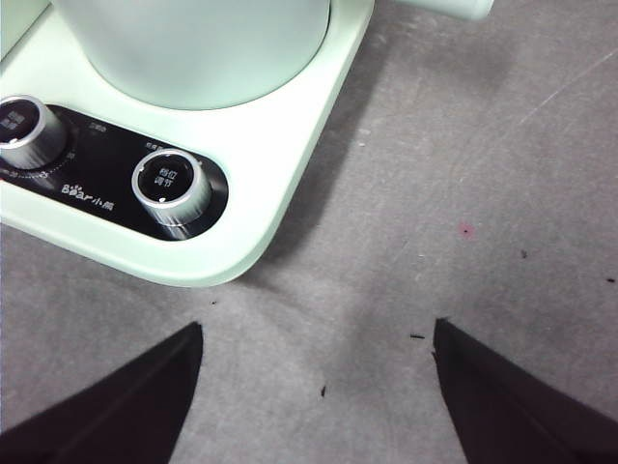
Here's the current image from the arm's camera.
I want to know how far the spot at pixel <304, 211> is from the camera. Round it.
Around 28 centimeters.
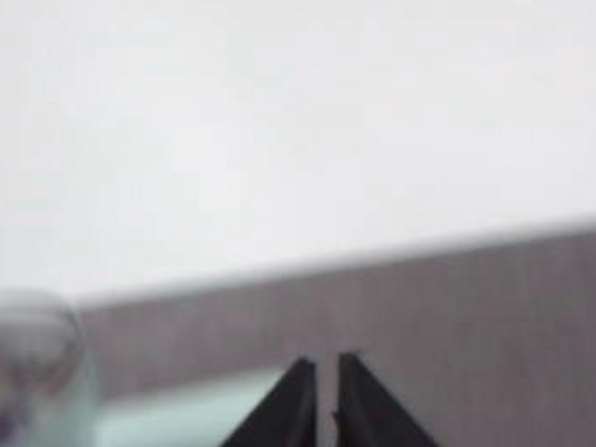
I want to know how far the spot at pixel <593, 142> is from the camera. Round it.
Around 70 centimeters.
